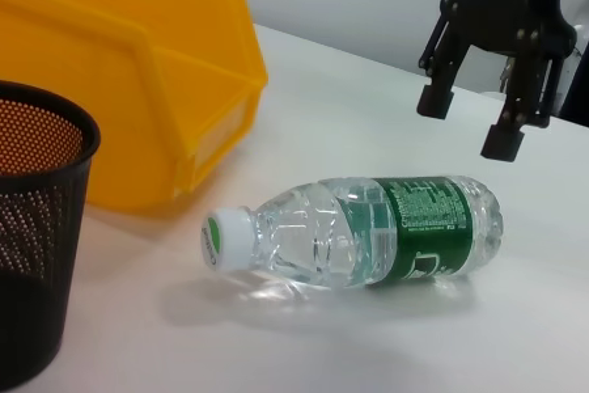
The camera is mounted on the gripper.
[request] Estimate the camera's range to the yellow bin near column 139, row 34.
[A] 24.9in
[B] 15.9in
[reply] [B]
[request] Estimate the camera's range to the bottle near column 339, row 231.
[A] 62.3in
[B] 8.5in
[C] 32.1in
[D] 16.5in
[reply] [D]
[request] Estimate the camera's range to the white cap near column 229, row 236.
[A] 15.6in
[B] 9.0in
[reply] [A]
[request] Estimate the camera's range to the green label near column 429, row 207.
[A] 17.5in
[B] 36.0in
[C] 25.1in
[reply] [A]
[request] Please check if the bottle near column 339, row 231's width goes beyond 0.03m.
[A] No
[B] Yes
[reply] [B]
